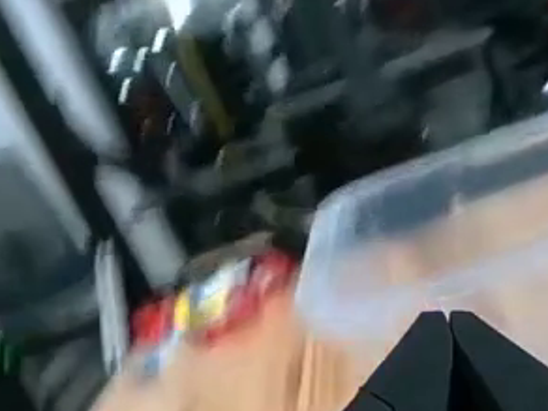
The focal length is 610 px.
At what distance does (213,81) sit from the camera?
3.844 meters

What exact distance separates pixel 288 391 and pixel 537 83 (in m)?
3.372

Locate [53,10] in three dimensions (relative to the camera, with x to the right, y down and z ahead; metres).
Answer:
(-1.238, -1.125, 3.878)

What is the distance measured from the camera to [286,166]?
121.3 centimetres

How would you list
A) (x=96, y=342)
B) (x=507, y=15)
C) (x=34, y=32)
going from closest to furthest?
(x=96, y=342) < (x=507, y=15) < (x=34, y=32)

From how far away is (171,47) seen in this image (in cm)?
384.2

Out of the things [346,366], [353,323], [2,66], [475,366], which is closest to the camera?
[475,366]

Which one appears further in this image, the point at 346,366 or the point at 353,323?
the point at 346,366

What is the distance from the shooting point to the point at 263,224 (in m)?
0.776

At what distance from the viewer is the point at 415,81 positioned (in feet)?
3.763

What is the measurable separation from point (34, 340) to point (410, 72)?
0.767 m

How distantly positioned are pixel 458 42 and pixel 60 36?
318.1cm

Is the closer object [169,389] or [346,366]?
[346,366]

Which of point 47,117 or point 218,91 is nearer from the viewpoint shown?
point 47,117

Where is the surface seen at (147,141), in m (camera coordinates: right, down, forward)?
(-0.761, -0.395, 4.061)

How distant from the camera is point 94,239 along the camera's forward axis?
0.800m

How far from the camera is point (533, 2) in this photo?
3.251 metres

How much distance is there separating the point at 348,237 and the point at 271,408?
194 millimetres

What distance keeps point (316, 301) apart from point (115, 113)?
12.881 ft

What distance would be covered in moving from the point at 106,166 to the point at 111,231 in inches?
3.21

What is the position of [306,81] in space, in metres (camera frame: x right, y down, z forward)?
(0.072, -0.251, 1.257)

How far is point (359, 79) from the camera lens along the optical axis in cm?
73.0

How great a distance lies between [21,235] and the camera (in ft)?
10.965
